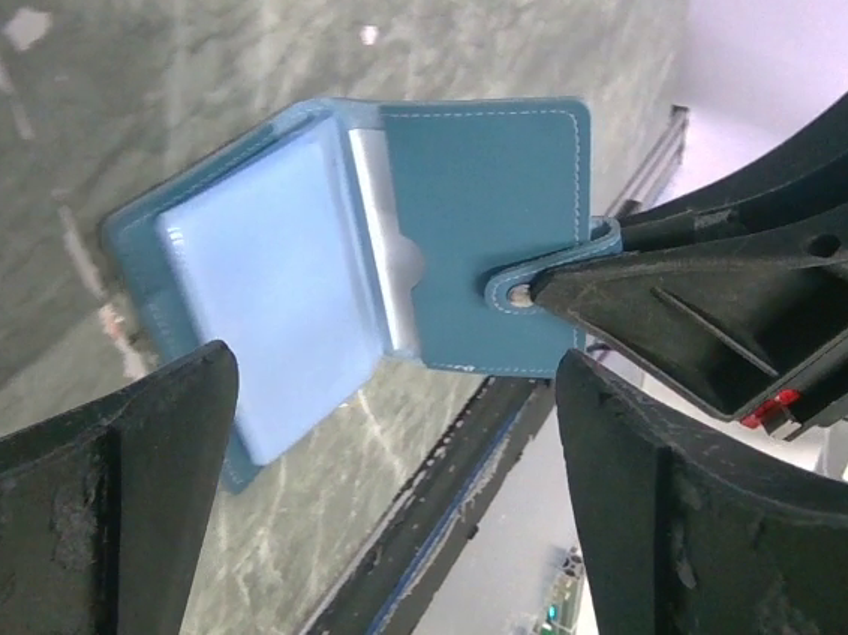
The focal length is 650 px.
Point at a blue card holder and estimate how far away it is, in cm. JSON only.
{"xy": [336, 249], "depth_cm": 20.1}
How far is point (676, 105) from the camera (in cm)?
71.0
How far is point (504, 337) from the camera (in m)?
0.216
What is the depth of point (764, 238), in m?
0.184
